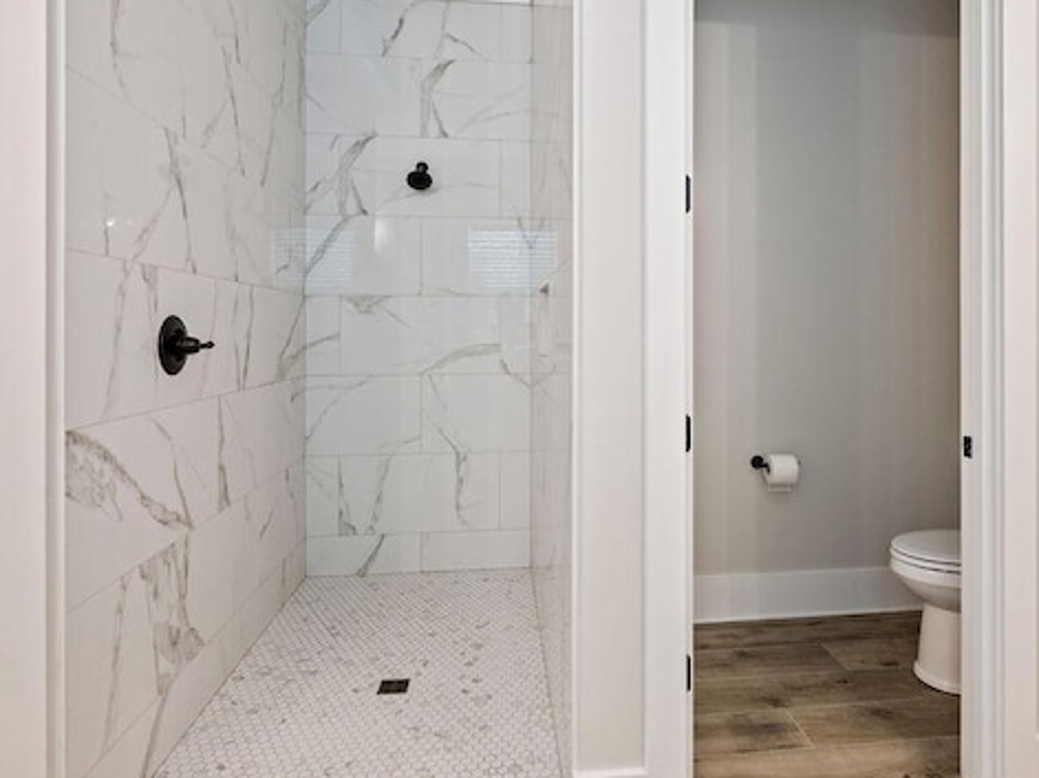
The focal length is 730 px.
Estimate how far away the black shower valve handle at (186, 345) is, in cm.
184.9
